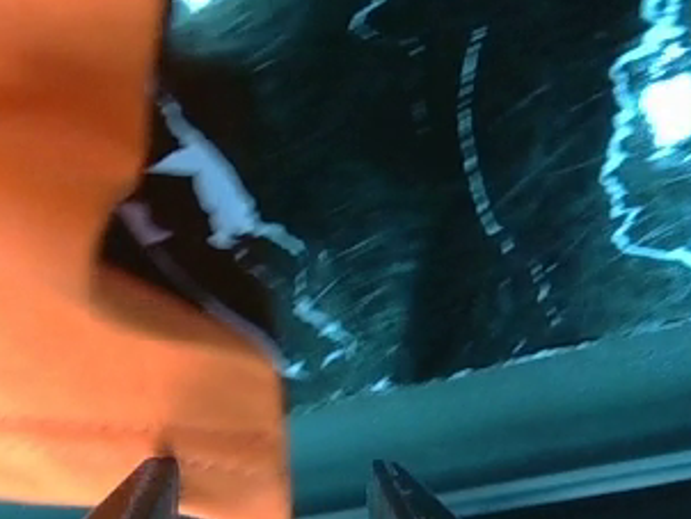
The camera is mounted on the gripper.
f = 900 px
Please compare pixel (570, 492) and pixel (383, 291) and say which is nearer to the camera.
Pixel (383, 291) is closer to the camera.
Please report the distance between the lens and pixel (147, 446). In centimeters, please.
14.5 cm, roughly.
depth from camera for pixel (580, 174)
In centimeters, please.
11.1 cm or so.
